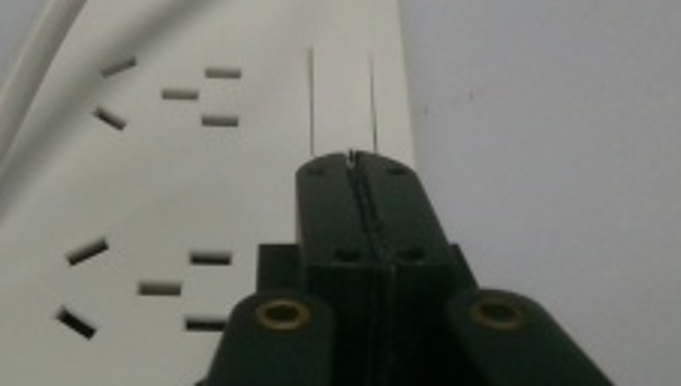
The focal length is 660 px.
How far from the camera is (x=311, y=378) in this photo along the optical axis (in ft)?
0.206

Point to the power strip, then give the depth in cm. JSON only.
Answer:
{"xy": [248, 98], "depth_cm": 14.2}

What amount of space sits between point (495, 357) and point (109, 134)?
0.314 ft

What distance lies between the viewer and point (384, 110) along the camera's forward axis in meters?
0.146

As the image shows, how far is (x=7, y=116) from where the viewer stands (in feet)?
0.379

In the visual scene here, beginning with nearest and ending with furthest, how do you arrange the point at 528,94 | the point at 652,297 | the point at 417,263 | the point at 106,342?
1. the point at 417,263
2. the point at 106,342
3. the point at 652,297
4. the point at 528,94

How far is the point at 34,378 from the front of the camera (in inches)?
4.30

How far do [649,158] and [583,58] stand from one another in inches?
1.36

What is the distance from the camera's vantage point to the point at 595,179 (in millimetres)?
175

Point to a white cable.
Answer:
(10, 110)

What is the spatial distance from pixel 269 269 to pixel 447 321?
0.082 ft

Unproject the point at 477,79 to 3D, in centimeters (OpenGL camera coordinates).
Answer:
(3.8, 3.2, -18.6)

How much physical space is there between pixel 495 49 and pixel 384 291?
0.130 meters

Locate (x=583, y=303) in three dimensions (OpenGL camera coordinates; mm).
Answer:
(56, -25, -158)

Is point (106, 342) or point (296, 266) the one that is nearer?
point (296, 266)

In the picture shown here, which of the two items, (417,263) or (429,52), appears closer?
(417,263)

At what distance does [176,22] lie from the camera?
14.9 cm

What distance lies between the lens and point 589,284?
0.527ft

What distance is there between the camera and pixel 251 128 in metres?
0.139
